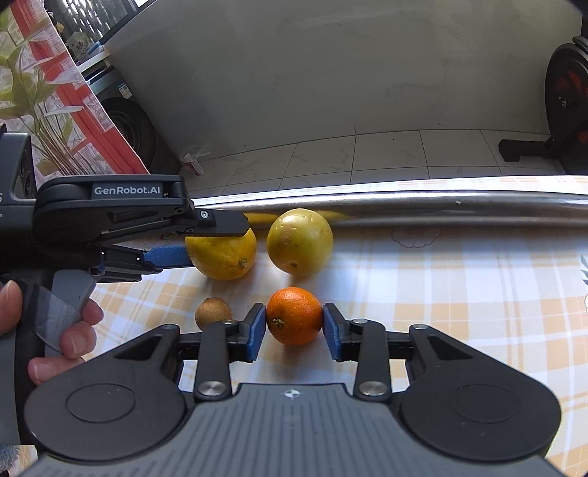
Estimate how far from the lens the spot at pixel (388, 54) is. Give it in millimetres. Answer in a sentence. The spot at pixel (388, 54) lies at roughly 827 millimetres from the camera.
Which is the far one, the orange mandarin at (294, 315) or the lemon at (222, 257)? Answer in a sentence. In terms of distance to the camera, between the orange mandarin at (294, 315) and the lemon at (222, 257) the larger belongs to the lemon.
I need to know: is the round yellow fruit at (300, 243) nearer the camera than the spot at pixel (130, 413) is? No.
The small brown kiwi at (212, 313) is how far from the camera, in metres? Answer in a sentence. Measured from the camera, the small brown kiwi at (212, 313) is 0.180 metres away.
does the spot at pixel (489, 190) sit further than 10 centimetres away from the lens Yes.
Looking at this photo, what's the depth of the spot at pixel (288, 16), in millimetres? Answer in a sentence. The spot at pixel (288, 16) appears at a camera distance of 796 millimetres.
